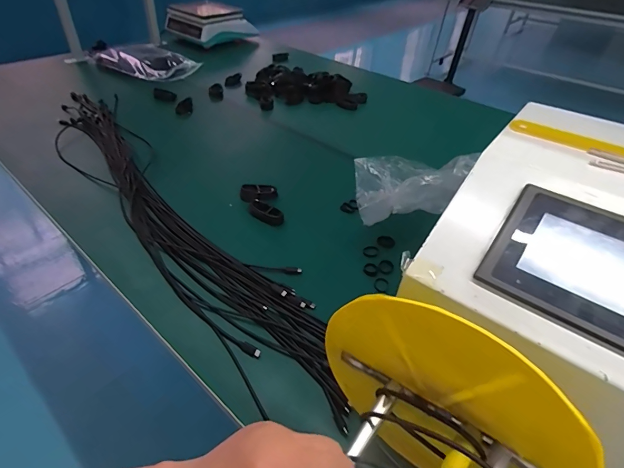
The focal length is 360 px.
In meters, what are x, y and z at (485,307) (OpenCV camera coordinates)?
(0.128, 0.055, 0.276)

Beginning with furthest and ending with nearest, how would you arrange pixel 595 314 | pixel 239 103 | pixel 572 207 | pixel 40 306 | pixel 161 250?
pixel 40 306, pixel 239 103, pixel 161 250, pixel 572 207, pixel 595 314

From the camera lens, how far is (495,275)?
282 mm

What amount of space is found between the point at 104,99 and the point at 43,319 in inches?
34.35

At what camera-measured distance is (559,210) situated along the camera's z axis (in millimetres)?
297

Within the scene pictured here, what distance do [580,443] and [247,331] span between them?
0.374 metres

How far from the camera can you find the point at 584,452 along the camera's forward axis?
21.6cm

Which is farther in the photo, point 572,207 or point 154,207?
point 154,207

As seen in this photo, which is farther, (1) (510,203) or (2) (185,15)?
(2) (185,15)

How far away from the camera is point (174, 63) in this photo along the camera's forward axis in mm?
1116

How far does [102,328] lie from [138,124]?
86.8 cm

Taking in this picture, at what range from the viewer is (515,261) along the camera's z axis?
28.3 cm

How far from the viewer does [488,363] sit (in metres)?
0.233

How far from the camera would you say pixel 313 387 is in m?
0.469

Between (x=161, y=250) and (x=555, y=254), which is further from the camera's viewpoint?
(x=161, y=250)

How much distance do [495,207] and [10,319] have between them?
1609 mm

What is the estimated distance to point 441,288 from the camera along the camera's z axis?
11.37 inches

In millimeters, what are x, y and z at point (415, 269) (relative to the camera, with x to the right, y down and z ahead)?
(83, 29, 300)

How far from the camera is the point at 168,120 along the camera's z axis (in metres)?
0.944

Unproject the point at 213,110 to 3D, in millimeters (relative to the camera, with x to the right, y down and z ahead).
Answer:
(-281, -350, 1000)

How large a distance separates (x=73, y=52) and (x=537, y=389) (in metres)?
1.416

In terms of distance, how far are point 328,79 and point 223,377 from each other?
37.86 inches

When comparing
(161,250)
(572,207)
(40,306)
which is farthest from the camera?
(40,306)
